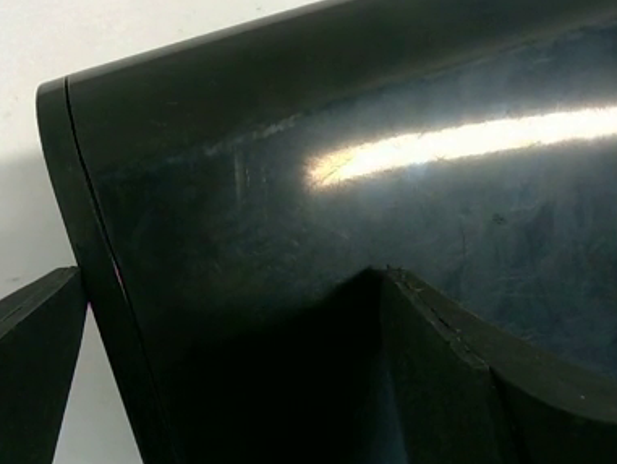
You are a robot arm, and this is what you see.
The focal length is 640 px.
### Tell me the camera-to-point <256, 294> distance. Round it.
About 15 cm

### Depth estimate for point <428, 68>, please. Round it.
About 15 cm

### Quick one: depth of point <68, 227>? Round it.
About 14 cm

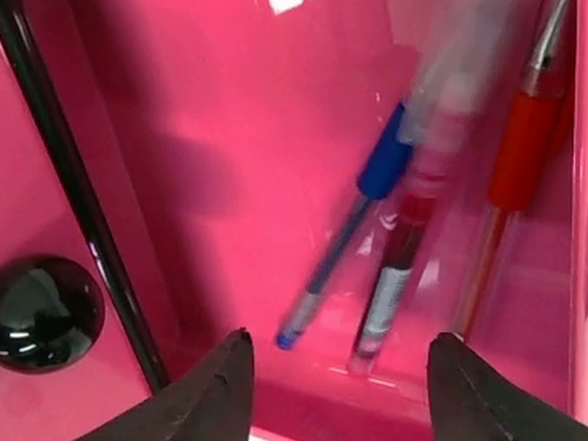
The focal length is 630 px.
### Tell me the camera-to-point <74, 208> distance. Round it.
About 18 cm

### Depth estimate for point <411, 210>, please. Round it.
About 18 cm

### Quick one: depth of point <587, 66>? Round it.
About 10 cm

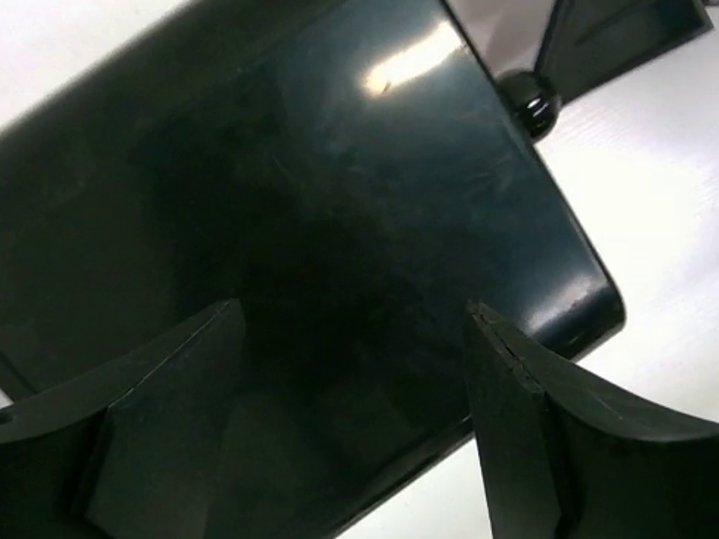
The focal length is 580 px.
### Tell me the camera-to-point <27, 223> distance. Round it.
About 18 cm

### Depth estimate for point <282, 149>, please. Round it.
About 18 cm

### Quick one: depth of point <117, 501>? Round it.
About 8 cm

